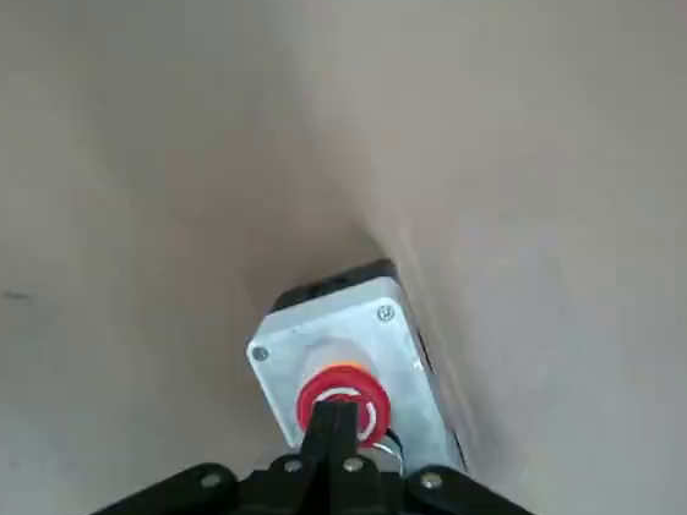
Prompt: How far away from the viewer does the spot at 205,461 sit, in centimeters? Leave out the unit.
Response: 30.3

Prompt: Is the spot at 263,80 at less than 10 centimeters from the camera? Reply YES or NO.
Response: NO

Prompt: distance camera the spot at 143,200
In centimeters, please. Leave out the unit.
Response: 26.3

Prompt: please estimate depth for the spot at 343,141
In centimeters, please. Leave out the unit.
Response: 24.7

